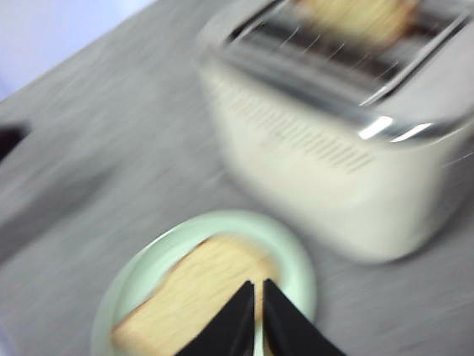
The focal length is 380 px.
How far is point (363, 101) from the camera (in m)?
0.257
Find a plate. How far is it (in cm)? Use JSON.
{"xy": [292, 253], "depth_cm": 39.2}
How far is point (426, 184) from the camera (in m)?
0.281
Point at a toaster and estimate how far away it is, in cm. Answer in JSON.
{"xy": [317, 160], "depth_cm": 29.8}
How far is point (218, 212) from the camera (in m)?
0.455
